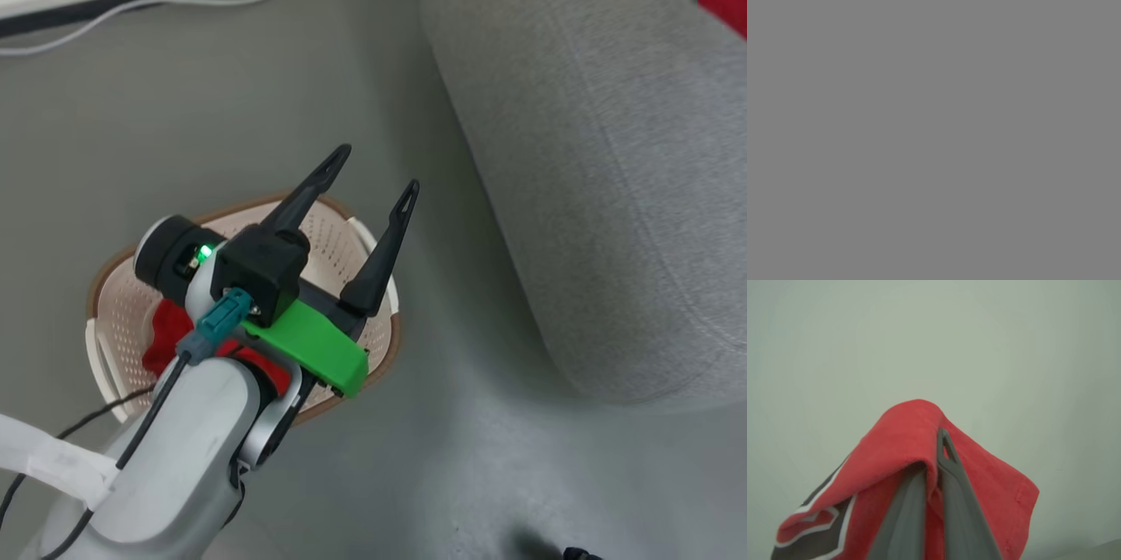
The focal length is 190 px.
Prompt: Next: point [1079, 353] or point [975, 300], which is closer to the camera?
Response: Point [975, 300].

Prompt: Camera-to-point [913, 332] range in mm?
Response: About 422 mm.

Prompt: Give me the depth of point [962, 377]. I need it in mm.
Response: About 477 mm.

